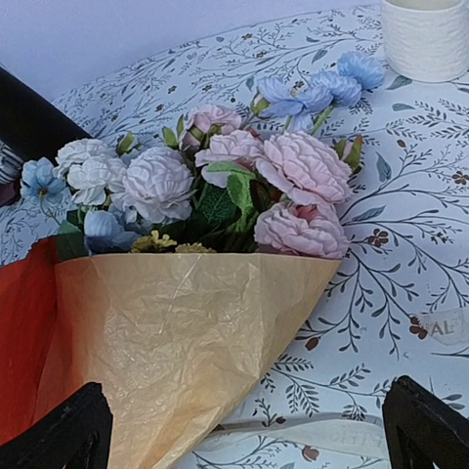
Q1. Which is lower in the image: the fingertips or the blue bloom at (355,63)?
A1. the fingertips

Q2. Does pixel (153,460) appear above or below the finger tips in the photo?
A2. below

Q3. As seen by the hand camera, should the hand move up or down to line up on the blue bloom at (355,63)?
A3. up

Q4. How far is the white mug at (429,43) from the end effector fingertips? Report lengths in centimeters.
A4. 32.6

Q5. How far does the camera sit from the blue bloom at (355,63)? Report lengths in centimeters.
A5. 28.5

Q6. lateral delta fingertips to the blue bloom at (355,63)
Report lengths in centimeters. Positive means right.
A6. +11.0

